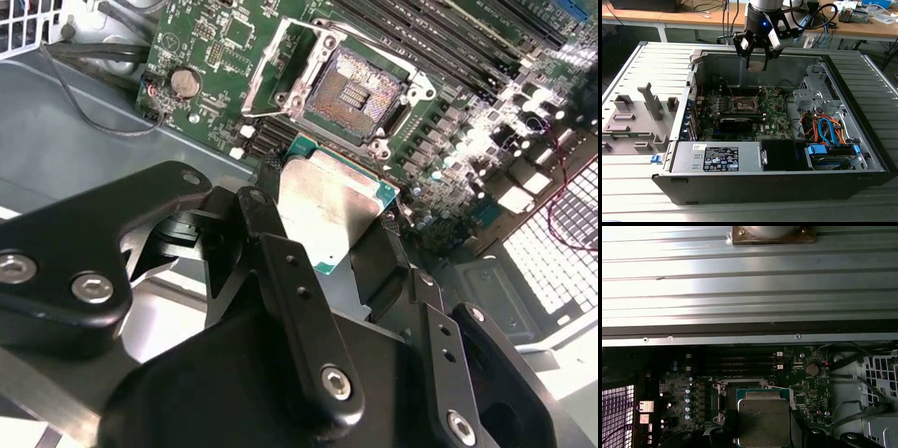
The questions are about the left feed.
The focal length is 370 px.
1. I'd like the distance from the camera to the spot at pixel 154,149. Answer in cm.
approx. 26.4 cm
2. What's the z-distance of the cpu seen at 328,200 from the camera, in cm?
approx. 14.9 cm
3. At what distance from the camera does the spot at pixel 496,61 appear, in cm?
approx. 25.1 cm
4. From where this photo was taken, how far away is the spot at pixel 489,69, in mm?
approx. 256 mm
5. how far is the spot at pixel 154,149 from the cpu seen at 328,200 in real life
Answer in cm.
approx. 16.9 cm
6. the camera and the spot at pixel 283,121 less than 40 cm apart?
yes
